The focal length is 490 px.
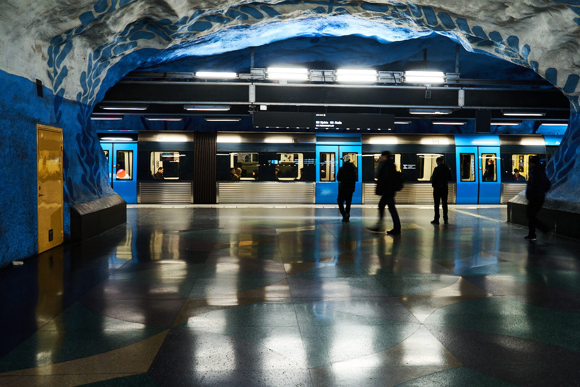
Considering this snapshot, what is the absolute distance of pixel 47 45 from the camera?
7.53 meters

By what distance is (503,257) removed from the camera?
7045 mm

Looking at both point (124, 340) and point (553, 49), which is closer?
point (124, 340)

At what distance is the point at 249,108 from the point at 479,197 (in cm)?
947

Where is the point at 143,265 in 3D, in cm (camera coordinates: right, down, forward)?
(-194, 95, 661)

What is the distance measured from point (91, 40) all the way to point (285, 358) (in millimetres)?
7406

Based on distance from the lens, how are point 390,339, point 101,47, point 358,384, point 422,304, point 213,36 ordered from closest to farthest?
point 358,384, point 390,339, point 422,304, point 101,47, point 213,36

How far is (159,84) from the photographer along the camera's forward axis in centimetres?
1237

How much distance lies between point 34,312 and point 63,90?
17.7 ft

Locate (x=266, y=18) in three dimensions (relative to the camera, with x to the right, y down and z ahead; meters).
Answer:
(-0.48, -3.61, 10.08)

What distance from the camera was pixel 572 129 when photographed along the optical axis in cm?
999

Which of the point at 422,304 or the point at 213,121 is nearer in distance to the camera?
the point at 422,304

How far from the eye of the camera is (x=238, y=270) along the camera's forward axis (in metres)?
6.20

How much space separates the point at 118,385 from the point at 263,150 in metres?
15.0

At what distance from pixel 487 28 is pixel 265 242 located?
6.11 m

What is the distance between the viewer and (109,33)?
8.58m

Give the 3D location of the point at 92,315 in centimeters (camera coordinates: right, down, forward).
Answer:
(-170, 105, 435)

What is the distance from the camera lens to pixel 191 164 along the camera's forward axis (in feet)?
58.4

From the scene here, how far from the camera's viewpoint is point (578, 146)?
9527 millimetres

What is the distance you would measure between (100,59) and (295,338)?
794cm

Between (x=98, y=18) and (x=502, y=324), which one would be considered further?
(x=98, y=18)

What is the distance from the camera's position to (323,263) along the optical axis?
669 centimetres

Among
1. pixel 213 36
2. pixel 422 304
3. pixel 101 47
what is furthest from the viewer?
pixel 213 36
